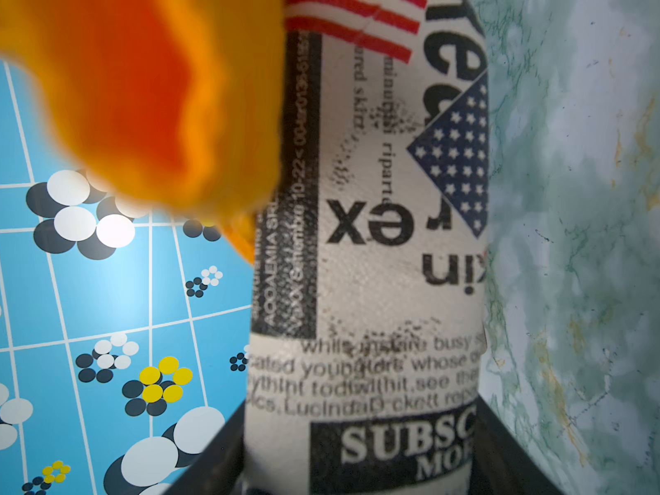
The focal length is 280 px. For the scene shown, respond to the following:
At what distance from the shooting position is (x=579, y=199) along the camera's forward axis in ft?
0.502

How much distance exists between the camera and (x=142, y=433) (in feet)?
2.010

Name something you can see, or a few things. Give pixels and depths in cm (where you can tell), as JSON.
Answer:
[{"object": "case", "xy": [369, 256], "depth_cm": 6.2}, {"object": "cloth", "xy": [142, 107]}]

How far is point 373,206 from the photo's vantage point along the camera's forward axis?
0.202 ft

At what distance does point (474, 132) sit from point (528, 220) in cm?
16.6

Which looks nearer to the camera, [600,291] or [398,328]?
[398,328]

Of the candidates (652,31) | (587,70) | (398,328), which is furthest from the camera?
(587,70)

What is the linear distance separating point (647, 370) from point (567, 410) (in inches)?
2.50

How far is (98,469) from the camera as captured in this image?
603 millimetres

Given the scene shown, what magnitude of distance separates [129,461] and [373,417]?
0.773 m

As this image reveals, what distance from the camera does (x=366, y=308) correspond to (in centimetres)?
6.1

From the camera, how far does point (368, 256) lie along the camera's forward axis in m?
0.062

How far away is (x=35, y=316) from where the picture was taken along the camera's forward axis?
0.544 metres

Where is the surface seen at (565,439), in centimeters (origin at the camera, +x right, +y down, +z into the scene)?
(16.5, 12.6, 18.4)

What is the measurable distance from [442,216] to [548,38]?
0.188 m

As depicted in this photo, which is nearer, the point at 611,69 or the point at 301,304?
the point at 301,304

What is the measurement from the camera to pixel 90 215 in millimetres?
542

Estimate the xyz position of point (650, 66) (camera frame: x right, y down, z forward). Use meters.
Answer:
(0.155, -0.082, 0.114)
